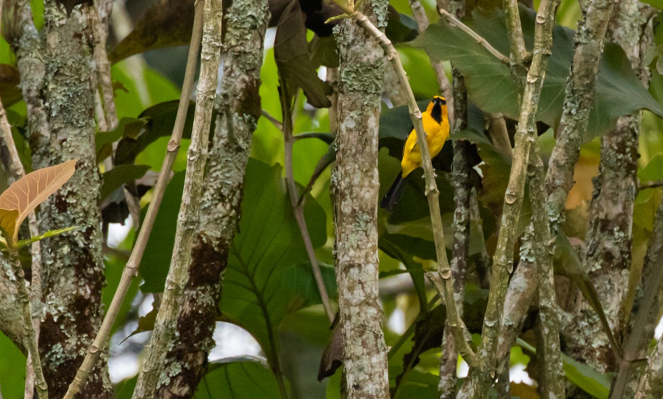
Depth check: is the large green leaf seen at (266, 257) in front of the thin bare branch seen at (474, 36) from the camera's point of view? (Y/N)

N.

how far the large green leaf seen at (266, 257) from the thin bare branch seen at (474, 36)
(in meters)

I'd say 0.592 m.

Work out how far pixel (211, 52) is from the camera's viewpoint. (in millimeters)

Maybe 1153 mm.

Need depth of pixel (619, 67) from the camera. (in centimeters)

Looks like 154.7 cm.

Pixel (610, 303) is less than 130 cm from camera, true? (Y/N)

N.

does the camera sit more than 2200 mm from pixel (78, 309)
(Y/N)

N.

